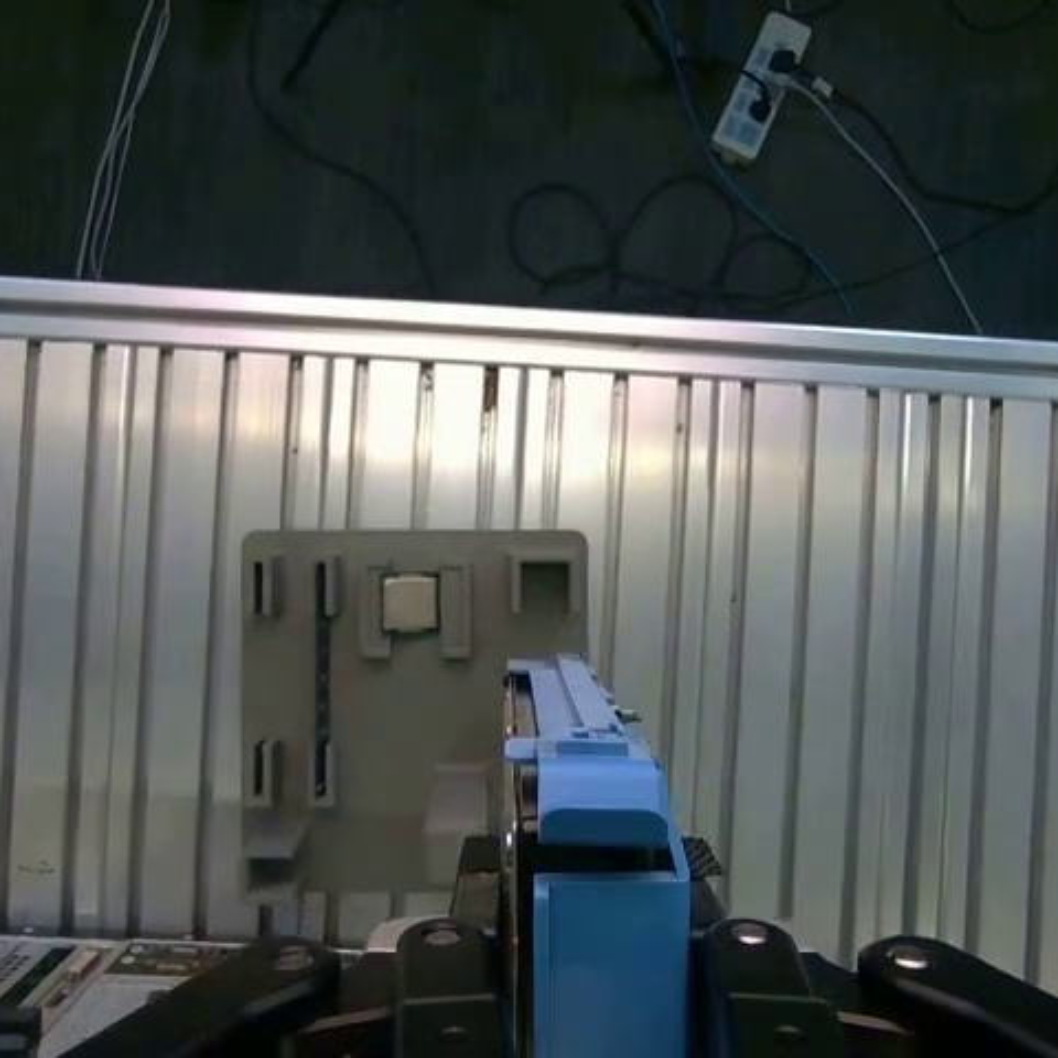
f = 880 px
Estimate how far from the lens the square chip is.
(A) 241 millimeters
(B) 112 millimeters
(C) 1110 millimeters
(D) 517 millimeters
(D) 517 millimeters
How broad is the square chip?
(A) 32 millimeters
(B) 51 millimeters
(A) 32 millimeters
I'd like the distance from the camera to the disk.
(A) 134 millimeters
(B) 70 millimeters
(A) 134 millimeters
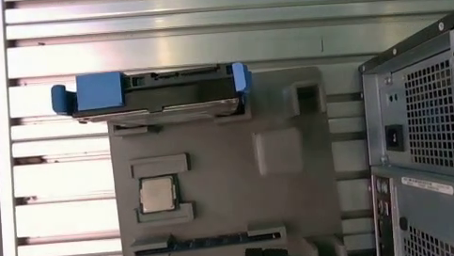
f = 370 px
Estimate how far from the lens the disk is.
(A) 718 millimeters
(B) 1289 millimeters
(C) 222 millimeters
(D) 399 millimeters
(C) 222 millimeters
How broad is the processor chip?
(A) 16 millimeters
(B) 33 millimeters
(B) 33 millimeters
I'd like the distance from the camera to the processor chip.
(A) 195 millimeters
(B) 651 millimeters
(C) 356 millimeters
(C) 356 millimeters
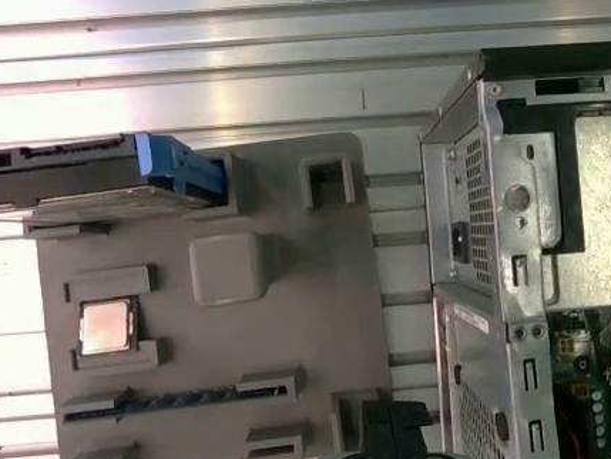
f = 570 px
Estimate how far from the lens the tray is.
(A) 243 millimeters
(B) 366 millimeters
(B) 366 millimeters
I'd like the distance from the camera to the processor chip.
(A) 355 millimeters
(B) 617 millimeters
(A) 355 millimeters
